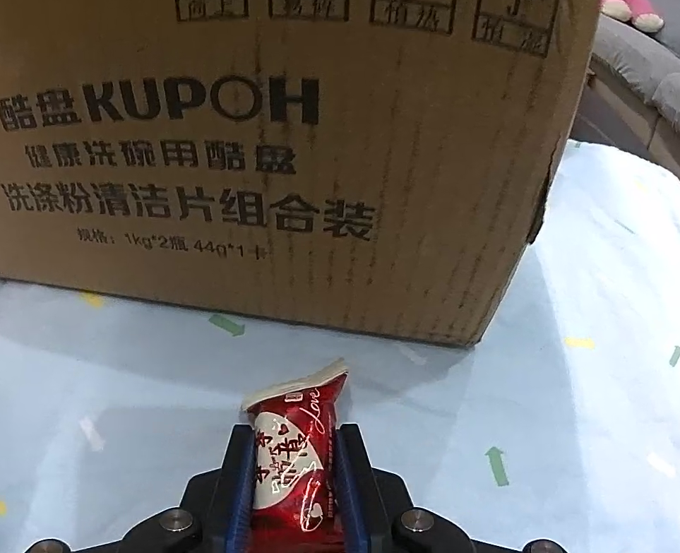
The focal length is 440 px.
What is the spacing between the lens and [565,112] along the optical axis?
3.44 inches

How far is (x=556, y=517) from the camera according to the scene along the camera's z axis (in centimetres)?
11.1

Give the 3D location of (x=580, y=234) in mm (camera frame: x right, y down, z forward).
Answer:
(134, -26, 216)

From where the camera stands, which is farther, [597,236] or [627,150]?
[627,150]

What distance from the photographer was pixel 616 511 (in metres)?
0.111

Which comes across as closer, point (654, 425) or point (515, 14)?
point (515, 14)

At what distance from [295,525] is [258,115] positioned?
98 millimetres

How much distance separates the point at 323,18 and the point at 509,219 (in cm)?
6.9

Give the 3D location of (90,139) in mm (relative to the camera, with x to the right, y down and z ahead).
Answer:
(-71, -42, 107)

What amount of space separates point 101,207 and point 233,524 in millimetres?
108

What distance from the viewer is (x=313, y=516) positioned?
91 mm

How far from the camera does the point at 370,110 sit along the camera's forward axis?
96mm

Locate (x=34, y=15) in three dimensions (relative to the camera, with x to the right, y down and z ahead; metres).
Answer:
(-0.076, -0.072, 0.078)

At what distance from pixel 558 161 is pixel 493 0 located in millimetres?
45

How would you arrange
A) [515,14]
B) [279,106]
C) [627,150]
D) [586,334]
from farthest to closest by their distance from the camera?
1. [627,150]
2. [586,334]
3. [279,106]
4. [515,14]

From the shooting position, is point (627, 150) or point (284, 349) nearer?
point (284, 349)

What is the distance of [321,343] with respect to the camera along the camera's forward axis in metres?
0.156

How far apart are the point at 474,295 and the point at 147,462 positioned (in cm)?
11.7

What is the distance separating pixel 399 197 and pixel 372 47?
0.134 feet

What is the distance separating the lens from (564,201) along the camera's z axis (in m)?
0.237

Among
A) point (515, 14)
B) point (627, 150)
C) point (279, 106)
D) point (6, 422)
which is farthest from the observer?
point (627, 150)

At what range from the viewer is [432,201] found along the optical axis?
0.367ft

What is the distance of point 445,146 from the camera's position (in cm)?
10.0
